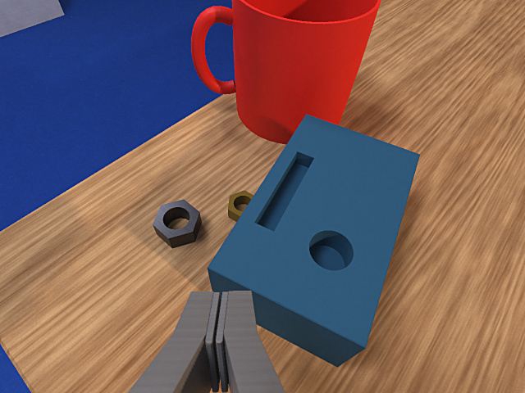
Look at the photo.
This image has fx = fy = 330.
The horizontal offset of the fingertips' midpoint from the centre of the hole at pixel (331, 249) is 2.5 inches.
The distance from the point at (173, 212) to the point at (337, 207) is 4.2 inches.
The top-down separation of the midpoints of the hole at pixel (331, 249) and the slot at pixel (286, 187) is 1.6 inches.
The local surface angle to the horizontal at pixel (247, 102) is 88 degrees.
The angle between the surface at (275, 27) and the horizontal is 90 degrees.
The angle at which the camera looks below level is 54 degrees.
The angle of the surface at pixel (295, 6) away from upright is 1 degree.
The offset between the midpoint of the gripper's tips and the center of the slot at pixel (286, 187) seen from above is 3.2 inches.
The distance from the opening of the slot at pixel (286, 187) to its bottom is 0.4 inches.
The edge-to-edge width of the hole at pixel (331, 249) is 0.8 inches.
